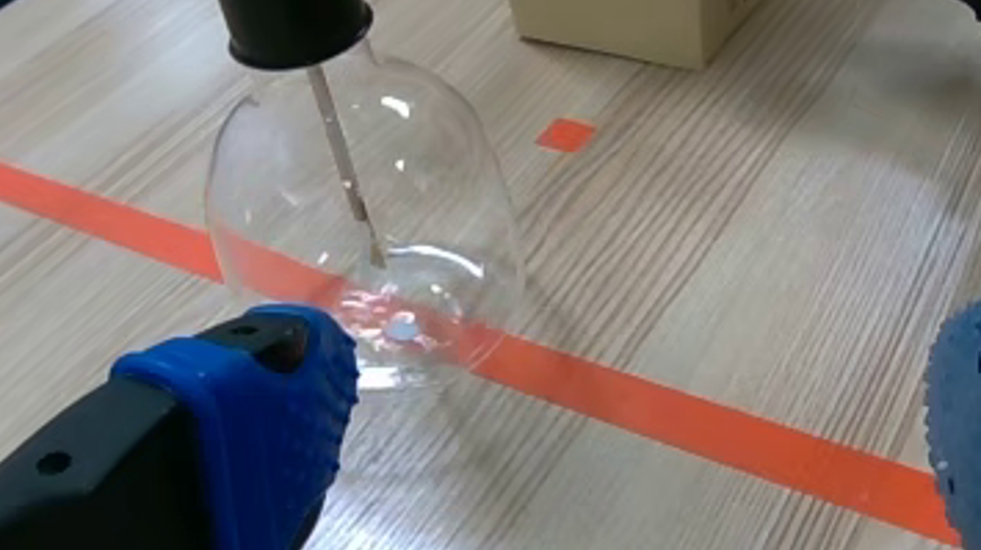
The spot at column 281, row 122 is 3.8 inches above the work surface.
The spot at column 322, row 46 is 4.6 inches above the work surface.
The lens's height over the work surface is 10.0 inches.
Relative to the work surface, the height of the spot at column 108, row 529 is 7.3 inches.
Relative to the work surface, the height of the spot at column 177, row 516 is 7.0 inches.
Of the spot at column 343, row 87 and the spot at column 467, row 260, the spot at column 343, row 87 is higher.
